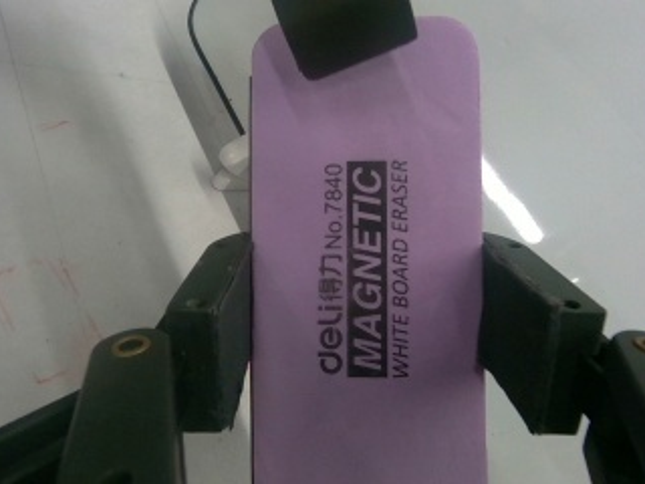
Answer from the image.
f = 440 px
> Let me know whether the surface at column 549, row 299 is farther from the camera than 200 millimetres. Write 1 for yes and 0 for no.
0
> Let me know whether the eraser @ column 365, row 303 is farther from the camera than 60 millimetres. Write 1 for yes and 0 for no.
1
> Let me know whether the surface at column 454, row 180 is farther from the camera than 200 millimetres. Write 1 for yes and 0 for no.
0
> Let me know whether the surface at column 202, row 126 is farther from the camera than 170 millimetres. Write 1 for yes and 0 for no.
1
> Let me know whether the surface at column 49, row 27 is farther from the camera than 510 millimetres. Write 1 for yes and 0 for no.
0
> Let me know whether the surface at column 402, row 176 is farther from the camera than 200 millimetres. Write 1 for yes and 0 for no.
0
